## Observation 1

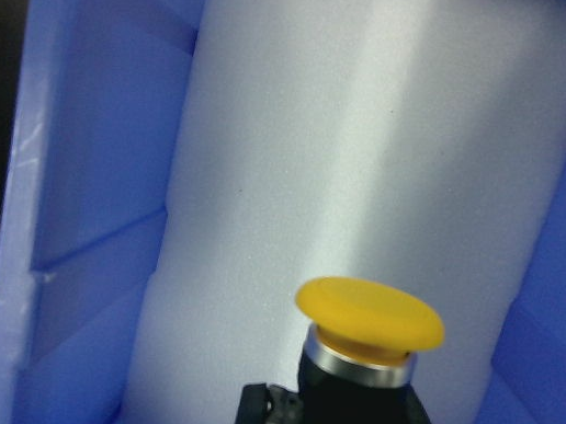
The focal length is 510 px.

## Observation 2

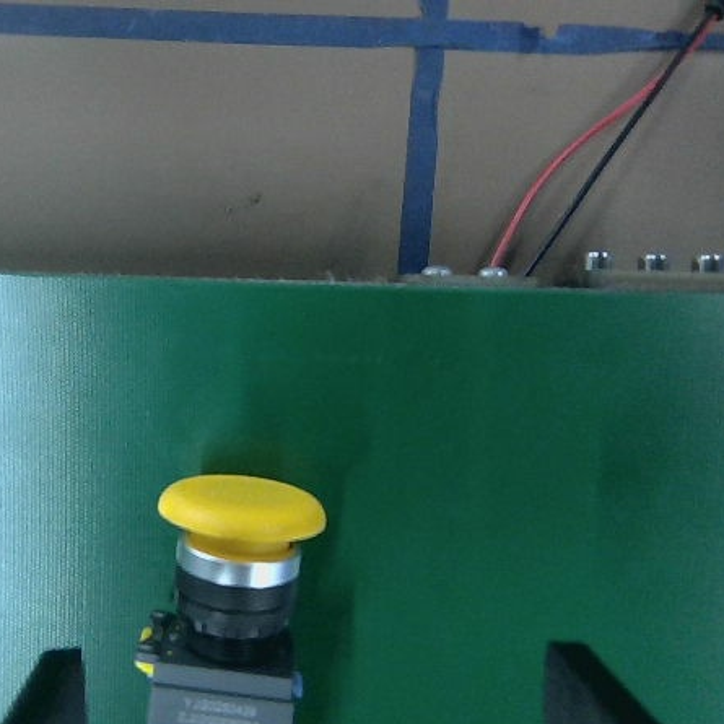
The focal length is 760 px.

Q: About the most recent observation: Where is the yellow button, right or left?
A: Left
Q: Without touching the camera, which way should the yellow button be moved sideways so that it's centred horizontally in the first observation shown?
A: Left
